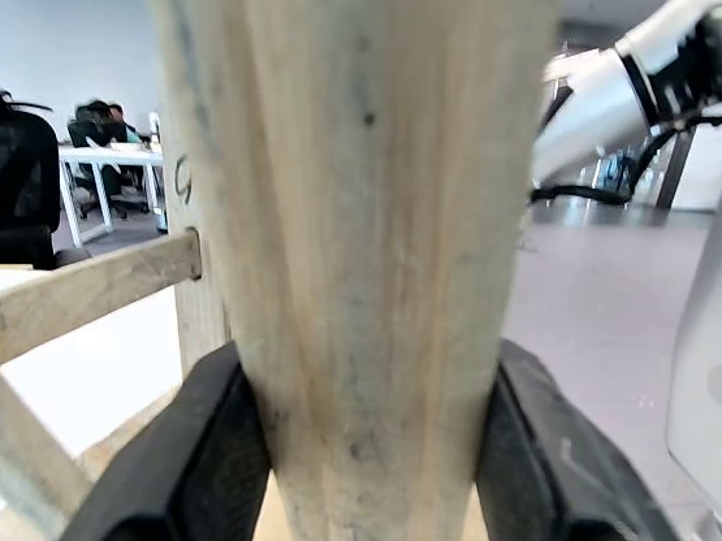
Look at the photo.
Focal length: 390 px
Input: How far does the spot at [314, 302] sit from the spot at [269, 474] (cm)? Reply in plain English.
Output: Just about 4.2 cm.
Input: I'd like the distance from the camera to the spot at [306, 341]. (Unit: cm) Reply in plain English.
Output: Depth: 6.3 cm.
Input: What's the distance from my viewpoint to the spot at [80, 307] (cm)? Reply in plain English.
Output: I'd say 15.1 cm.
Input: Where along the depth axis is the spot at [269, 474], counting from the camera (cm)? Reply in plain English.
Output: 7.7 cm, roughly.
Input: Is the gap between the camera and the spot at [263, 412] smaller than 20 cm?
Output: Yes
